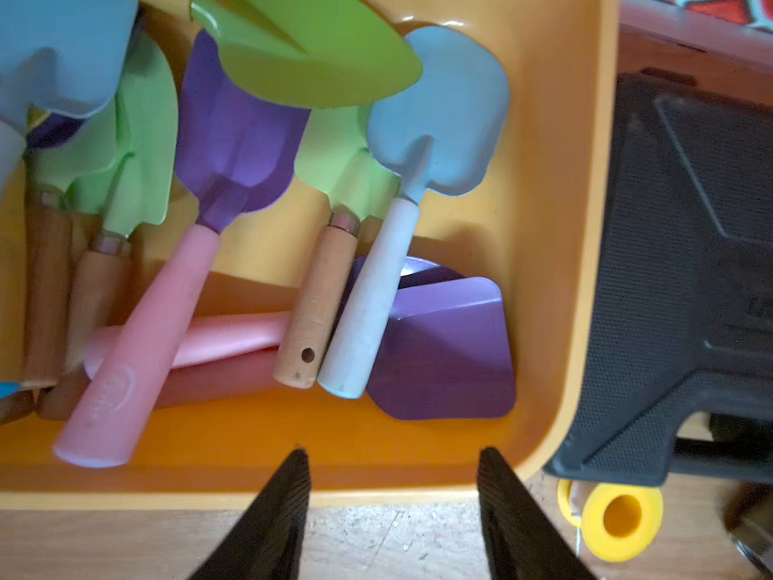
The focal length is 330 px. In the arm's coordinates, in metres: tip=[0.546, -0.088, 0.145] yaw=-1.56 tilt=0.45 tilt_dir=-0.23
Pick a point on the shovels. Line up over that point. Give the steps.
Shovels: pixel (232, 140)
Spot straight below the gripper: (374, 379)
Error right in the image ~ -0.075 m
Error up in the image ~ 0.120 m
Image right, in the arm's axes = (cos(yaw), sin(yaw)) = (cos(-1.56), sin(-1.56)) = (0.011, -1.000)
Image up, in the arm's axes = (-sin(yaw), cos(yaw)) = (1.000, 0.011)
Move = error right * image right + error up * image up = -0.075 * (0.011, -1.000) + 0.120 * (1.000, 0.011) = (0.119, 0.076) m
New position = tip + move = (0.546, -0.088) + (0.119, 0.076) = (0.665, -0.012) m
Distance to move = sqrt(0.119**2 + 0.076**2) = 0.141 m
Lined up already (within 0.02 m)? 0.141 >= 0.02, so no
